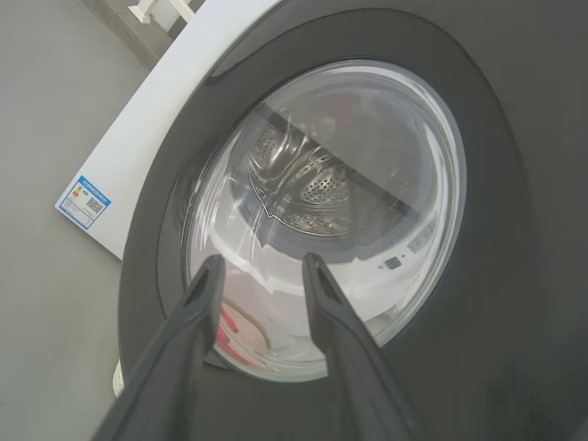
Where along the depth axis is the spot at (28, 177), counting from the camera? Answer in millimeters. It's 548 mm away.
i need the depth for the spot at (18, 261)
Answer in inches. It's about 18 in away.
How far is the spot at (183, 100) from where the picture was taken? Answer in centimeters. About 41 cm from the camera.
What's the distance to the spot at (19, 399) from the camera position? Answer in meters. It's roughly 0.38 m from the lens.
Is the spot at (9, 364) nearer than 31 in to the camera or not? yep
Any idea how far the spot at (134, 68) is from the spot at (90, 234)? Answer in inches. I get 30 in.
